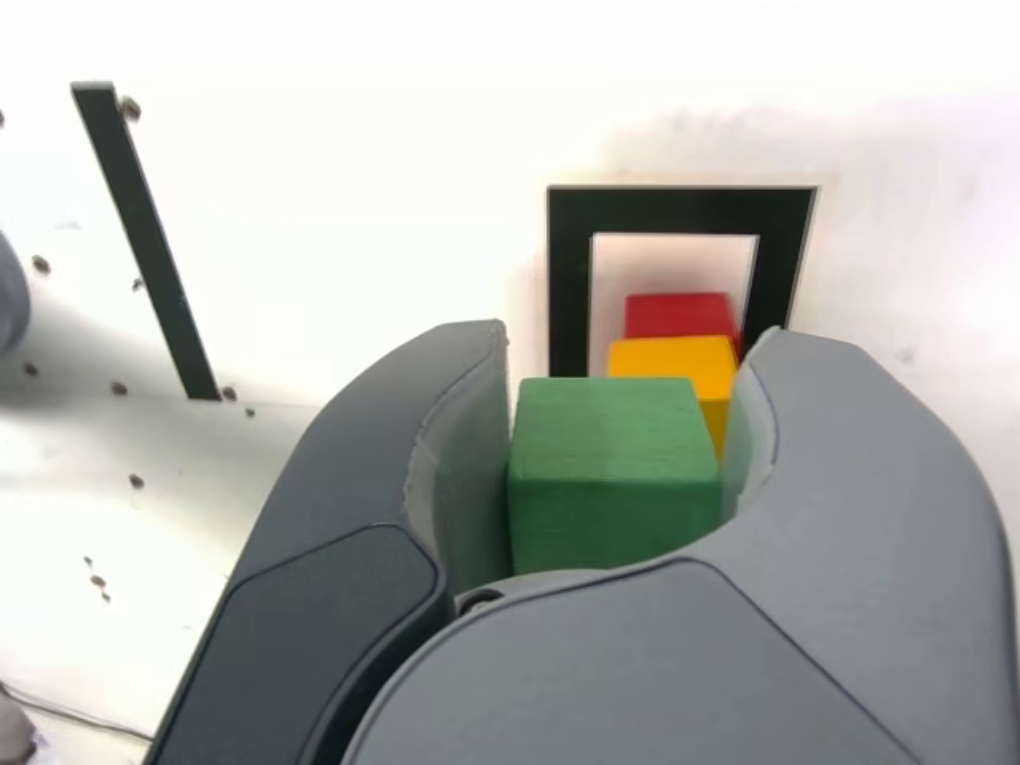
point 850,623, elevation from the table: 20cm
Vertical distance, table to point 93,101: 0cm
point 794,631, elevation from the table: 20cm
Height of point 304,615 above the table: 20cm
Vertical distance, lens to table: 24cm
